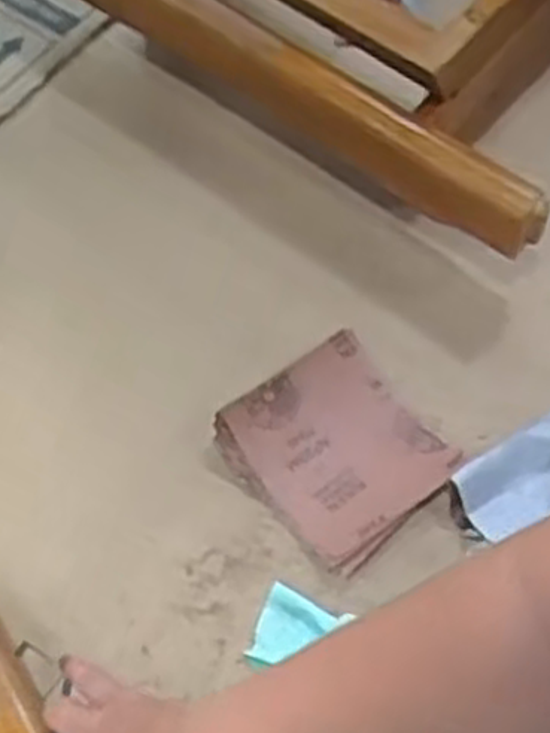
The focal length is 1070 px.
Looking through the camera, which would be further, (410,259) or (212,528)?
(410,259)

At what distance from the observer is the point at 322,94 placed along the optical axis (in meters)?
0.758

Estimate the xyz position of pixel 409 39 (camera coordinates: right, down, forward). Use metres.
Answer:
(0.091, -0.220, 0.731)

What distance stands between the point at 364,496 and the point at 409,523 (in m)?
0.038

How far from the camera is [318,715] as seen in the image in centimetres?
44.7

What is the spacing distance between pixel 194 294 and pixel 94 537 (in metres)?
0.202

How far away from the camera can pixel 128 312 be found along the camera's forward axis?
79.5 centimetres

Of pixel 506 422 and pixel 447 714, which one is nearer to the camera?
pixel 447 714

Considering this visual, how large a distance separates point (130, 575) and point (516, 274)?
354mm

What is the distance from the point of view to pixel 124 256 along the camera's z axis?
0.813 metres

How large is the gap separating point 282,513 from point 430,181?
0.809ft

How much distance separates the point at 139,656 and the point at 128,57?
517mm

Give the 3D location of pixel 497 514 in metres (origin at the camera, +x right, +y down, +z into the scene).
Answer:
(0.145, 0.097, 0.690)

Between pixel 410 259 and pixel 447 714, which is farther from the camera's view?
pixel 410 259

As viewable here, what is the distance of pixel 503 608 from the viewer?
39.0 centimetres

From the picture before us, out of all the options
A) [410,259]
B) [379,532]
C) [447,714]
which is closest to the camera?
[447,714]

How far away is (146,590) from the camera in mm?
687

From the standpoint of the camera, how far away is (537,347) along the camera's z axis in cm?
76.2

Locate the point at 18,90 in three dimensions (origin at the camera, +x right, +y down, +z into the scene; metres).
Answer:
(-0.220, -0.236, 0.932)

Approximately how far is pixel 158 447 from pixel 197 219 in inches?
7.37

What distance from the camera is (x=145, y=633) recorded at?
2.212 feet

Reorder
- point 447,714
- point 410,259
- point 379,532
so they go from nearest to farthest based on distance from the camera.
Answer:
point 447,714 → point 379,532 → point 410,259

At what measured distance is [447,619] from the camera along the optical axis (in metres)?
0.404
